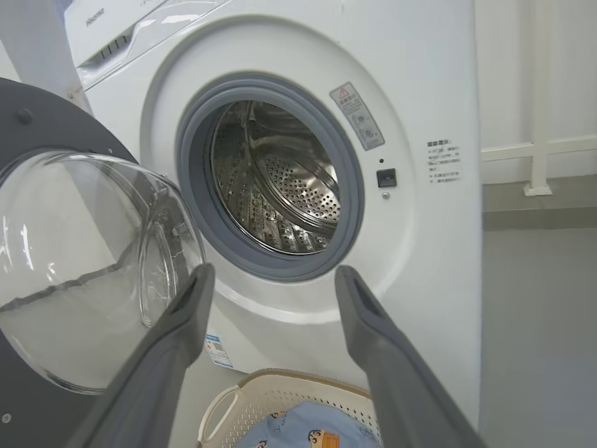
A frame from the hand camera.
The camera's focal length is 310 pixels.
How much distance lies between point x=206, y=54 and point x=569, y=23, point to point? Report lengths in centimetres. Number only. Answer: 96.6
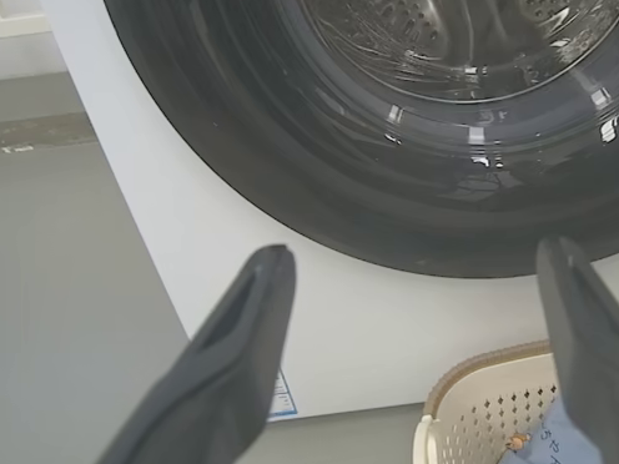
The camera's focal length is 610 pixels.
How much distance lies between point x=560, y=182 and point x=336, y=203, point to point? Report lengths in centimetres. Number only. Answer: 16.1
